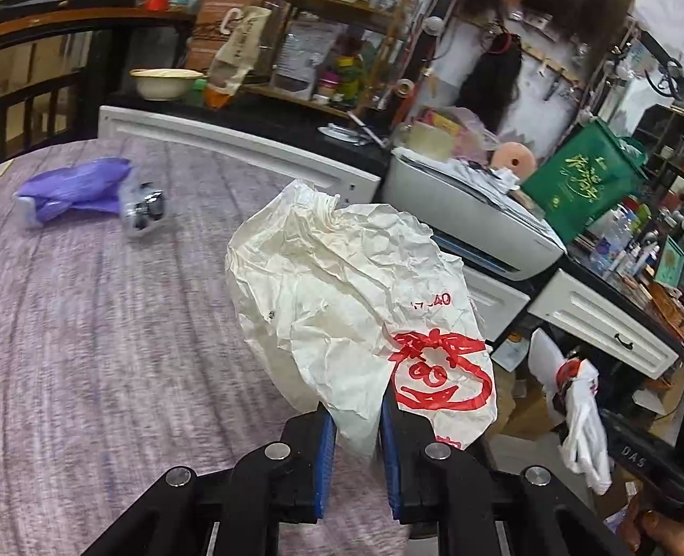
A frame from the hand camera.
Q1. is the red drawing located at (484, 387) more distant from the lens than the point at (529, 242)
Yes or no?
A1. No.

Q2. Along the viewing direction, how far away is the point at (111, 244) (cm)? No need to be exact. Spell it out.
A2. Twenty-eight centimetres.

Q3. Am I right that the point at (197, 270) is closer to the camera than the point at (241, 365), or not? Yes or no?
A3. No.

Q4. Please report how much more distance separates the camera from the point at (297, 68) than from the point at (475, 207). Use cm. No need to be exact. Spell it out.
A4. Fourteen centimetres.

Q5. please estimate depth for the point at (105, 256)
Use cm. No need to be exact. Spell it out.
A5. Twenty-six centimetres.

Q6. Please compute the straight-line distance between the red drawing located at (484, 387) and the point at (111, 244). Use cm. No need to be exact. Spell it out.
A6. Thirty-five centimetres.

